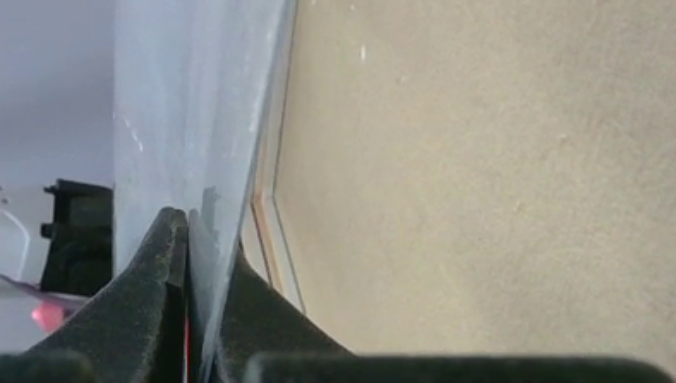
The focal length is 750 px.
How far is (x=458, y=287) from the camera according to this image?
0.708 ft

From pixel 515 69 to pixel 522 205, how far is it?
3.1 centimetres

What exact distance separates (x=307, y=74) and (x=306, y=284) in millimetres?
106

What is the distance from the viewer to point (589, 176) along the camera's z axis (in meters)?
0.15

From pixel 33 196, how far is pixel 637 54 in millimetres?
491

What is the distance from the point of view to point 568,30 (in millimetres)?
157

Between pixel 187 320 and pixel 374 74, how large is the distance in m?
0.18

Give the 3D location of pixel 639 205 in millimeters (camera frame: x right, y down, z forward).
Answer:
(52, 2, 143)

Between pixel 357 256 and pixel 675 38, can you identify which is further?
pixel 357 256

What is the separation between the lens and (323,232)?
346mm

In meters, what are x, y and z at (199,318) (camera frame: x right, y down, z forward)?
(-0.018, 0.016, 0.093)

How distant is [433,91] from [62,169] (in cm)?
71.6

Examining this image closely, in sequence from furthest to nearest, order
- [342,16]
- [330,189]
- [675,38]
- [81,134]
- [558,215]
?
[81,134], [330,189], [342,16], [558,215], [675,38]

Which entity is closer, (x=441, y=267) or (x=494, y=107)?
(x=494, y=107)

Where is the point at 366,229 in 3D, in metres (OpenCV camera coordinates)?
(0.009, 0.014, 0.288)

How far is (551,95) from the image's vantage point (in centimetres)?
16.5

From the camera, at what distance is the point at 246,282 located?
102 millimetres

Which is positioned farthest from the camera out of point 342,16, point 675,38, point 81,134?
point 81,134

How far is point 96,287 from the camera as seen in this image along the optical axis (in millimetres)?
554

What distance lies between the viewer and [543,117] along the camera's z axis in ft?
0.55

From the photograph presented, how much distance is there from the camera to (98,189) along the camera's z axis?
0.57 metres

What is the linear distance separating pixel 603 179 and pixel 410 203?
9.6 cm

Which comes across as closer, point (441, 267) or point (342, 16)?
point (441, 267)
